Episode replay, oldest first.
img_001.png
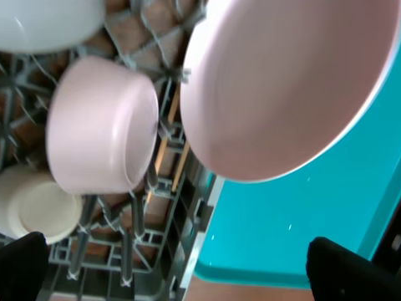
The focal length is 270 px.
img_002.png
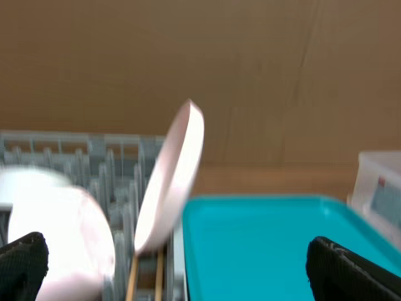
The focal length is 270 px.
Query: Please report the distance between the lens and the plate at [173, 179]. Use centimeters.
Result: 23.5
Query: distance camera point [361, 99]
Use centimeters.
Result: 65.2
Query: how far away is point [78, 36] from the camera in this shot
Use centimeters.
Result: 50.0
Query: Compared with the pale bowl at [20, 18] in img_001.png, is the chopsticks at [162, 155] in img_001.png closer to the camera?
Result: No
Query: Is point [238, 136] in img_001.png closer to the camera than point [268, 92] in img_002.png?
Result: Yes
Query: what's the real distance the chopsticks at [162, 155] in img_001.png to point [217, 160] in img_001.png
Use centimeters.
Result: 9.5
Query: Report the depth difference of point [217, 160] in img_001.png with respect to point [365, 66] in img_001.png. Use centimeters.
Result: 7.7
